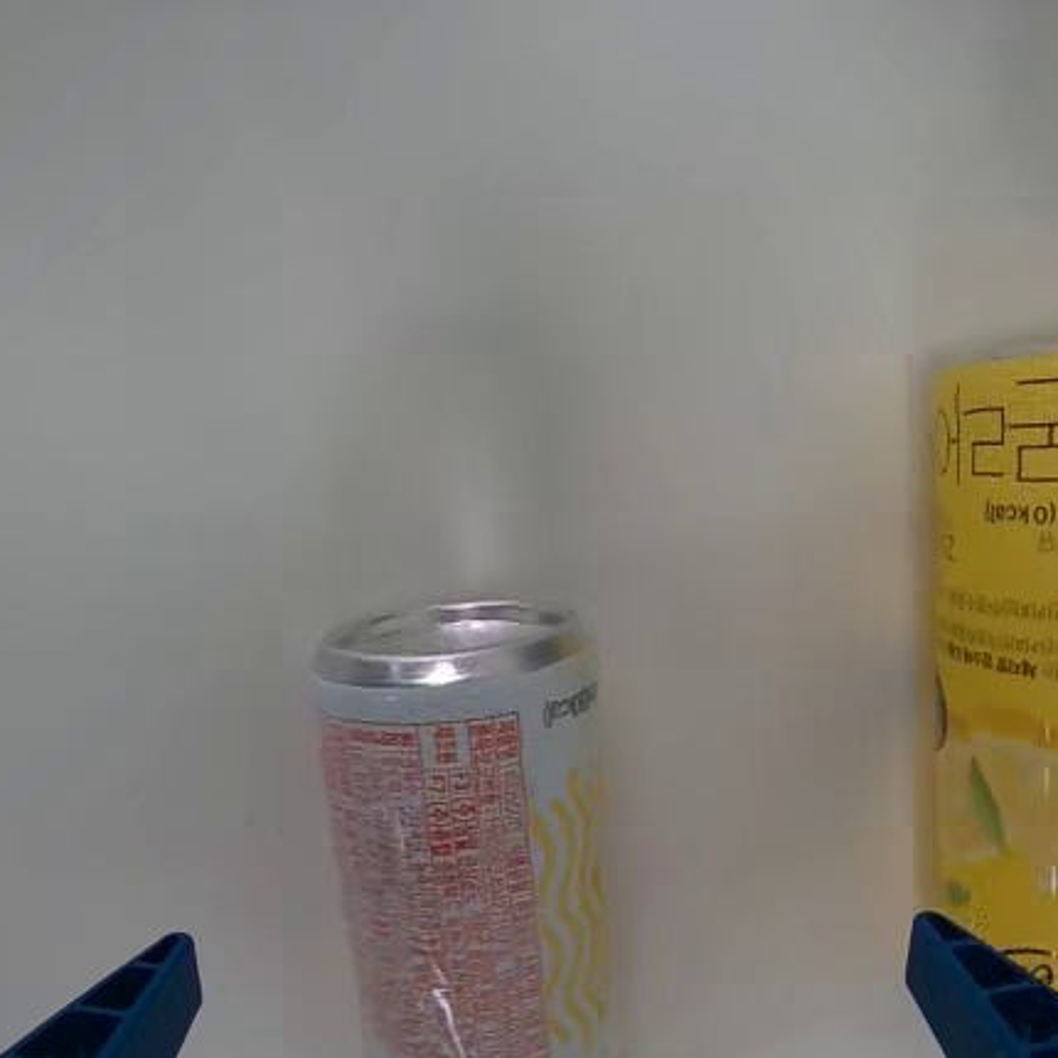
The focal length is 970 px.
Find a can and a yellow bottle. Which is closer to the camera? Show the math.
Can: at (471, 963), depth ≈ 16.5 cm
Yellow bottle: at (1042, 648), depth ≈ 18.9 cm
Comparison: 16.5 < 18.9
Answer: can
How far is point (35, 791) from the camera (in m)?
0.188
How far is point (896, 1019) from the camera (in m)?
0.265
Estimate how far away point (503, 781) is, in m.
0.159
